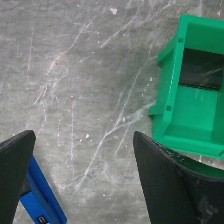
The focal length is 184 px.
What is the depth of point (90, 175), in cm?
30.6
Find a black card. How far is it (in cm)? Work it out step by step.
Pixel: (201, 69)
Edges: (199, 87), (205, 51)
Size in pixels = √((205 − 199)² + (87 − 51)²) = 36 px
Actual size ≈ 6.0 cm
Distance from the camera = focal length × actual size ÷ size in pixels = 184 × 6.0 ÷ 36 = 30.7 cm
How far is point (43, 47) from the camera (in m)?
0.318
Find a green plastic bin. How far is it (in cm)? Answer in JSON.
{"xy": [194, 116], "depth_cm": 30.5}
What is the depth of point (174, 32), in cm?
31.3
